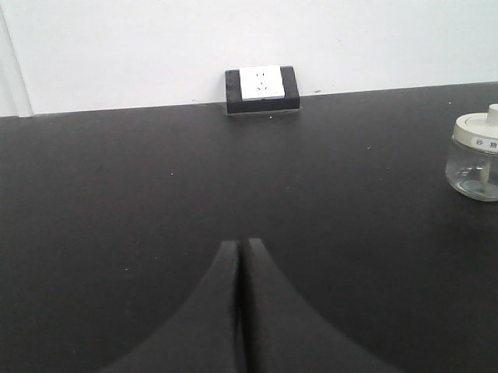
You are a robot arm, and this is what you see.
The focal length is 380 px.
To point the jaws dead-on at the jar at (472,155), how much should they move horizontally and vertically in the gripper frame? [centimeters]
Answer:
right by 24.8; down by 6.3
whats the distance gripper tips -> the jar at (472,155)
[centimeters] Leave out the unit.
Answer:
37.5
